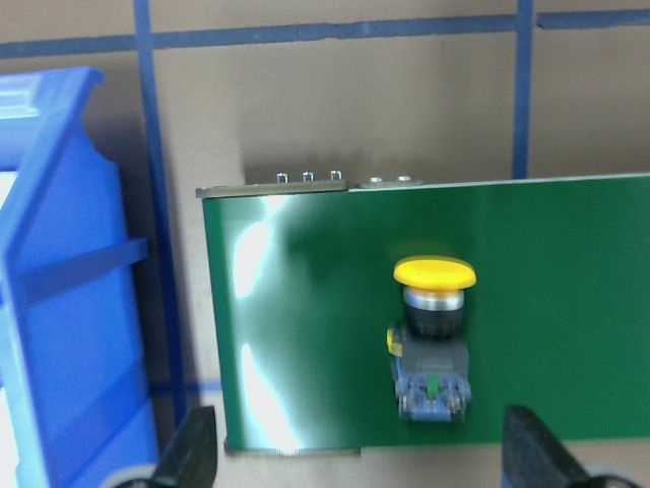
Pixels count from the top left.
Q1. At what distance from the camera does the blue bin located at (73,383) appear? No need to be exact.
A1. 0.24 m

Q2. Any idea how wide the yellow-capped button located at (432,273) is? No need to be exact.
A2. 0.02 m

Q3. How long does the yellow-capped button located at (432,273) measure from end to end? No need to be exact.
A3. 0.04 m

